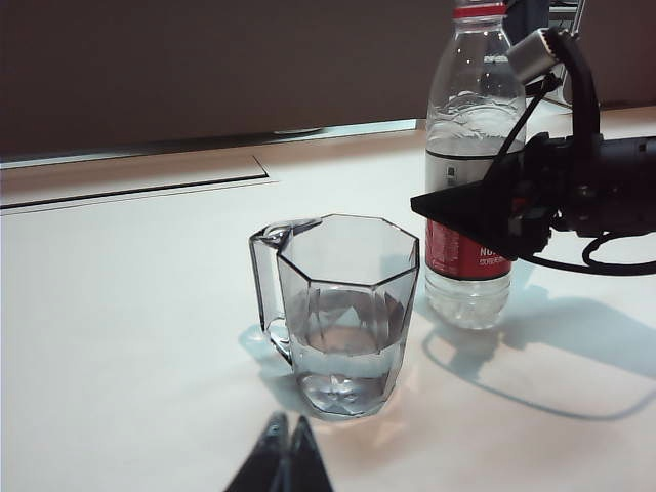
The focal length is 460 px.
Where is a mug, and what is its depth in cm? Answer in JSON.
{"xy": [344, 363], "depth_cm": 26.0}
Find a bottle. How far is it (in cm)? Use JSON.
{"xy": [477, 103], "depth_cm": 28.5}
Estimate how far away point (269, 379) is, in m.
0.310
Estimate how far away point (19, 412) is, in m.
0.283
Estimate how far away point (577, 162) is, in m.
0.268
